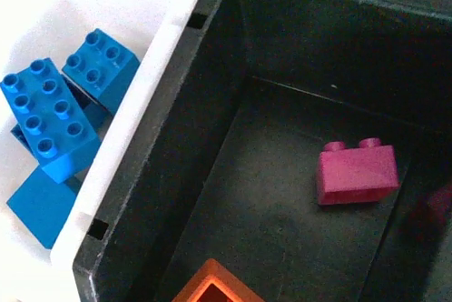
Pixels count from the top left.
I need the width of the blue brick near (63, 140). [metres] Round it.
0.03

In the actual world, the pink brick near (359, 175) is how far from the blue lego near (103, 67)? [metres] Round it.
0.14

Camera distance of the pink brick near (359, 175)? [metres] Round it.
0.16

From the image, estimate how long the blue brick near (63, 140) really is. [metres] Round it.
0.06

